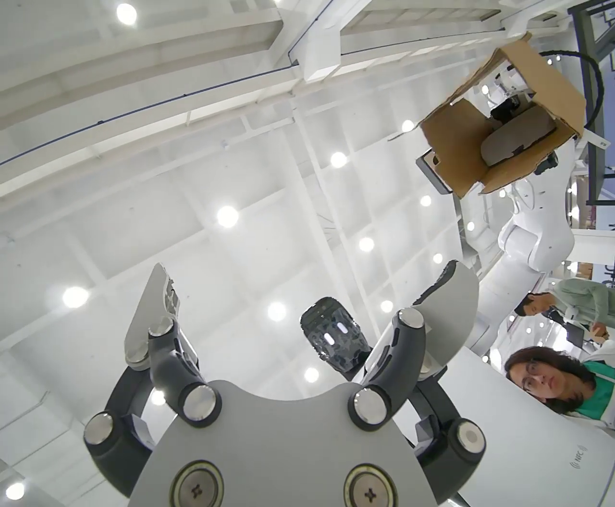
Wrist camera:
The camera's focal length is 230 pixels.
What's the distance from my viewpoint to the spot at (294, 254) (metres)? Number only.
4.37
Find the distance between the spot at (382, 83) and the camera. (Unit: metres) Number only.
4.26
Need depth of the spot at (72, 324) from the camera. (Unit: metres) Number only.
3.48
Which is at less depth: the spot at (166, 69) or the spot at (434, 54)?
spot at (166, 69)
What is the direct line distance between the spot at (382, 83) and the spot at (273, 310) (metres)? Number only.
4.98
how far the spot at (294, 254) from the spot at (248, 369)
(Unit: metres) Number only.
2.38
